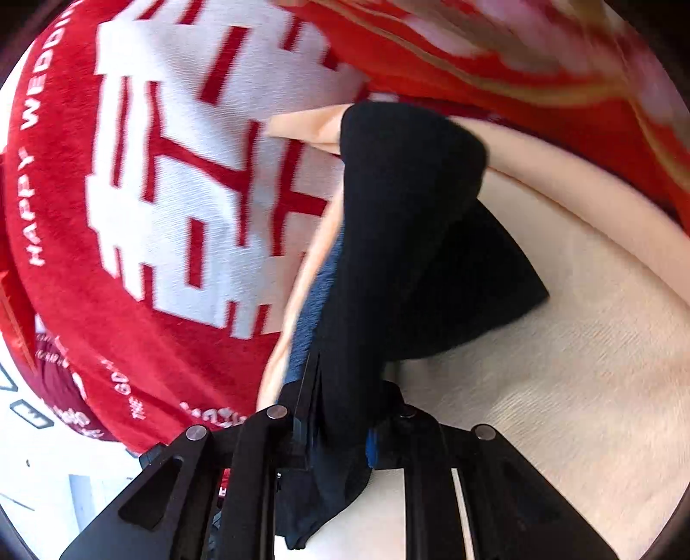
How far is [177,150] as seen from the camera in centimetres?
16.4

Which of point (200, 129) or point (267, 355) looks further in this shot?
point (267, 355)

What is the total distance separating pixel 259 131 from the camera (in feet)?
0.59

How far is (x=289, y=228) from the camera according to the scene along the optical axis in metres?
0.24

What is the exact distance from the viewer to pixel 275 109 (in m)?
0.17

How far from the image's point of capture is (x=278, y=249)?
0.834 ft

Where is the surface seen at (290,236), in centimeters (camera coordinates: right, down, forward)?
(-4.8, -5.4, 24.8)

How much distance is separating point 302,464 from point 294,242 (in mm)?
216

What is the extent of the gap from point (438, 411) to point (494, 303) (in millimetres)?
79

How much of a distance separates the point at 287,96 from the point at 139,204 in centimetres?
16.4

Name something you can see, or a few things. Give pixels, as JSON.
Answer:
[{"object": "cream cushion", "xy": [560, 387]}, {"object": "pants", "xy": [400, 224]}]

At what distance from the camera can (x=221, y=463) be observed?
5.9cm

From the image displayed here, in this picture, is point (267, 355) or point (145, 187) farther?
point (267, 355)

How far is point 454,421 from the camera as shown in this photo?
0.486ft

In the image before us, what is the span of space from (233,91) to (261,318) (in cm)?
24.2

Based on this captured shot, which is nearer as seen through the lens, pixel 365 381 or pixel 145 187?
pixel 365 381

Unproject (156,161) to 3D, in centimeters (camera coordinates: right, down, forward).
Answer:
(-15.6, -11.1, 16.4)

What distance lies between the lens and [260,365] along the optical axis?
1.153ft
